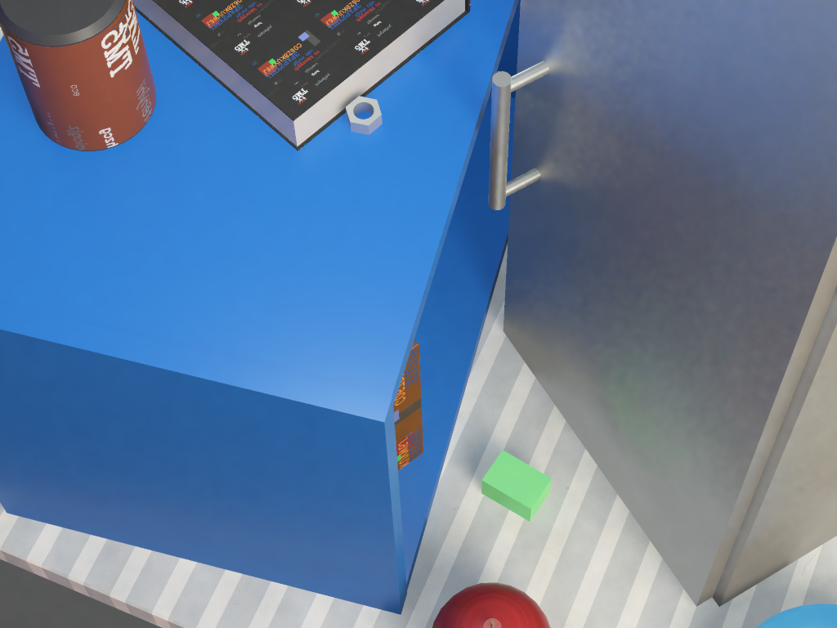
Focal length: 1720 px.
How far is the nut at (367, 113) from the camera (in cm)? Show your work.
True size ~ 2.0 cm
Edges: (347, 120), (379, 110)
Size in pixels = sqrt((379 - 347)**2 + (120 - 110)**2) = 34 px
Depth = focal length * true size / size in pixels = 1720 * 2.0 / 34 = 101.2 cm
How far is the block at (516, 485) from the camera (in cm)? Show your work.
True size ~ 4.5 cm
Edges: (489, 469), (543, 501)
Size in pixels = sqrt((543 - 489)**2 + (501 - 469)**2) = 63 px
Depth = focal length * true size / size in pixels = 1720 * 4.5 / 63 = 122.9 cm
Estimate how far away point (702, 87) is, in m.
0.818
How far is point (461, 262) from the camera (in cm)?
133.8
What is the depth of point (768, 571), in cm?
121.3
